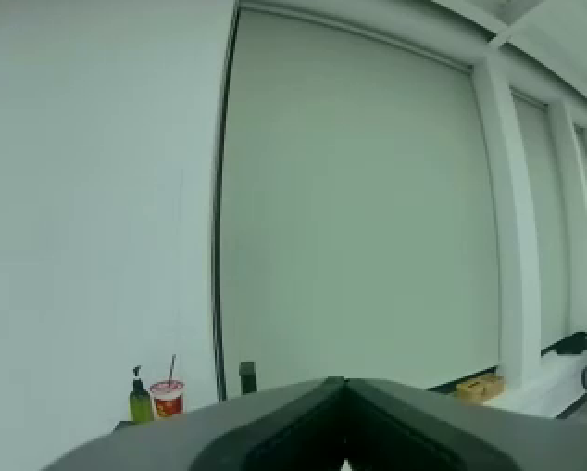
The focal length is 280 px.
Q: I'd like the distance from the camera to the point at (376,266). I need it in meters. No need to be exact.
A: 1.12 meters.
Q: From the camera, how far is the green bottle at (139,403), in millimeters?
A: 602 millimeters.
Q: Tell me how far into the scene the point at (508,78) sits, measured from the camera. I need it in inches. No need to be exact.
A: 61 inches.
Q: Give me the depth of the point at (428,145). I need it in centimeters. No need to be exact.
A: 129 centimeters.
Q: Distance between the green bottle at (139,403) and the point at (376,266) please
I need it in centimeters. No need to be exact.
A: 95 centimeters.
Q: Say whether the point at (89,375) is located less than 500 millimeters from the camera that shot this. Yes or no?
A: No.
